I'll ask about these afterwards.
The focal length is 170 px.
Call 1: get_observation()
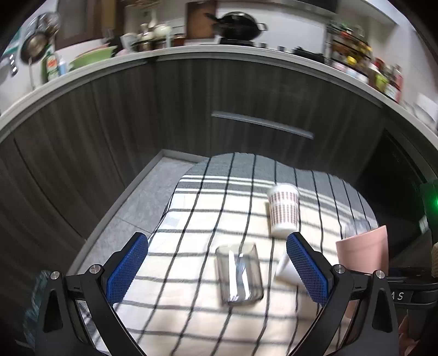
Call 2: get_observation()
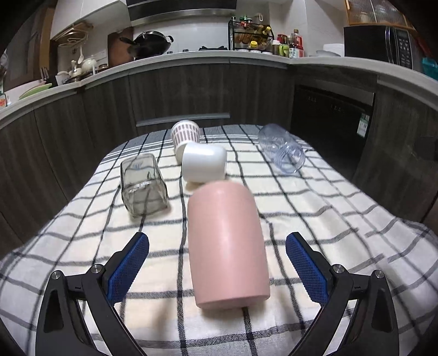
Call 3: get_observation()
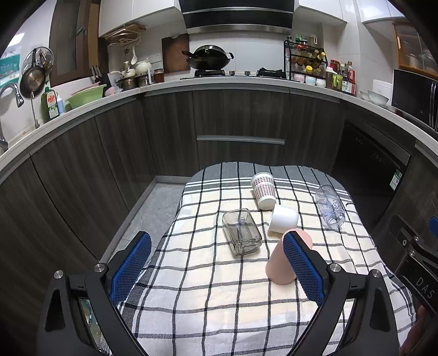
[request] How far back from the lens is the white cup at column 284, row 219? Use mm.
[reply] 355
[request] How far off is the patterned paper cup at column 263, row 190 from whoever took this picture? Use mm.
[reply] 446
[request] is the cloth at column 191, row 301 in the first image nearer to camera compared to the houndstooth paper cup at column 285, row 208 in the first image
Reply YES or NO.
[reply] YES
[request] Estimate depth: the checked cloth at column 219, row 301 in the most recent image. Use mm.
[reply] 261
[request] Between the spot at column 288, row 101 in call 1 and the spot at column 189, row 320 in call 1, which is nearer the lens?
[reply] spot at column 189, row 320 in call 1
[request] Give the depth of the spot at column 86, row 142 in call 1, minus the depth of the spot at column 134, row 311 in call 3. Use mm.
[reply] 336
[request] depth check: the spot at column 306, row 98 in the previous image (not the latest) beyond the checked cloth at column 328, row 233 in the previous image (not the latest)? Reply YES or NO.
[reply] YES
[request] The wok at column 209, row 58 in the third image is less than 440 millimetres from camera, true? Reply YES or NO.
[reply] NO
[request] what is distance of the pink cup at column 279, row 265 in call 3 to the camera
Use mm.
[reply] 260
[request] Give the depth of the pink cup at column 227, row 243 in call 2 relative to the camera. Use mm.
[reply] 115
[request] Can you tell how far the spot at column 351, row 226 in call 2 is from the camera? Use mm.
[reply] 166
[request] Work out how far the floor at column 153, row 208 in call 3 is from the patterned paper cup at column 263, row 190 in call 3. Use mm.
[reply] 953
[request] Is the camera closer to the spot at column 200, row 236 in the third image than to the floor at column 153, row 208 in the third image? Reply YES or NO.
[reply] YES
